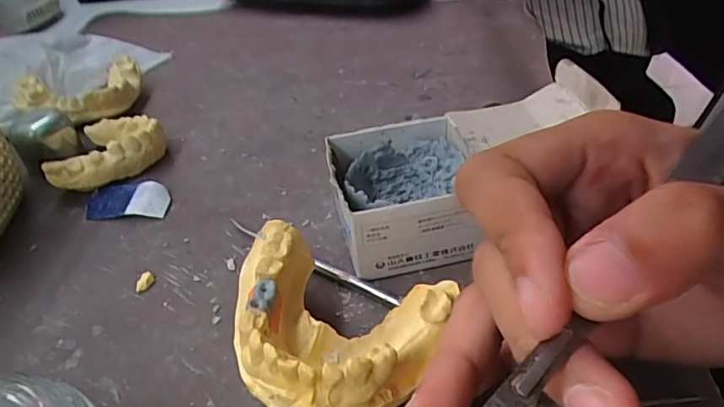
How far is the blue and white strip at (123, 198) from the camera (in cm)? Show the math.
Opposite edges: (88, 202), (171, 200)
True size ≈ 4.0 cm
Apparent size = √((171 − 88)² + (202 − 200)²) = 83 px
Focal length ≈ 520 px
Depth = focal length × true size ÷ apparent size = 520 × 4.0 ÷ 83 = 25.1 cm
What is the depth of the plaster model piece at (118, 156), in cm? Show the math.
Opposite edges: (43, 173), (165, 132)
True size ≈ 6.8 cm
Apparent size = √((165 − 43)² + (173 − 132)²) = 129 px
Depth = focal length × true size ÷ apparent size = 520 × 6.8 ÷ 129 = 27.4 cm
